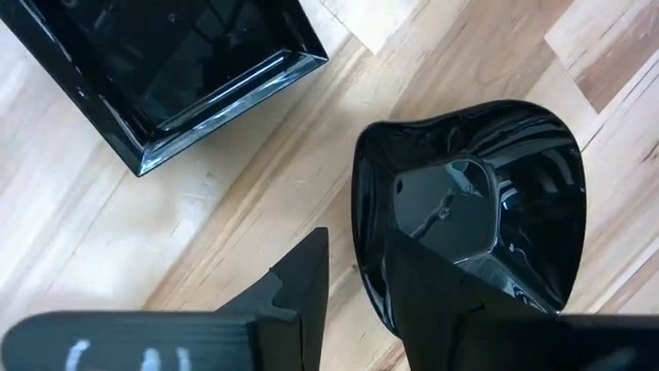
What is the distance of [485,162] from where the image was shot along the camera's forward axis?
110 mm

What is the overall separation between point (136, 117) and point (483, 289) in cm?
10.0

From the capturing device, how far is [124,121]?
0.092 metres

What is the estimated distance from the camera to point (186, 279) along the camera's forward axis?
0.116 metres

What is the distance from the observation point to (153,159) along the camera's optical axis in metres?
0.094

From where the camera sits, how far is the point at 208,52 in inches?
3.73

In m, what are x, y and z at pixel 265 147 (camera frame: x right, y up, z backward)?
(-0.022, 0.013, -0.109)

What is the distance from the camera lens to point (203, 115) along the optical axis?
98 millimetres

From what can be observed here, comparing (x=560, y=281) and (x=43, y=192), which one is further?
(x=560, y=281)

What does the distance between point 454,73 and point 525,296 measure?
3.43 inches

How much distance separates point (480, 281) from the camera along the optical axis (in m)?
0.071

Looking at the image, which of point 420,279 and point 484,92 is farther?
point 484,92

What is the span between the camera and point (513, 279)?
0.126 m

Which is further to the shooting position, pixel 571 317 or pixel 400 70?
pixel 400 70

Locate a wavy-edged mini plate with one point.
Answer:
(469, 210)

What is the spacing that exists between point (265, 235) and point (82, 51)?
7.4 centimetres

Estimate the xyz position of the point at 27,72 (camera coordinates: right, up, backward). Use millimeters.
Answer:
(-82, 31, -89)

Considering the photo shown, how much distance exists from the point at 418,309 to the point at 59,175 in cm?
10.6
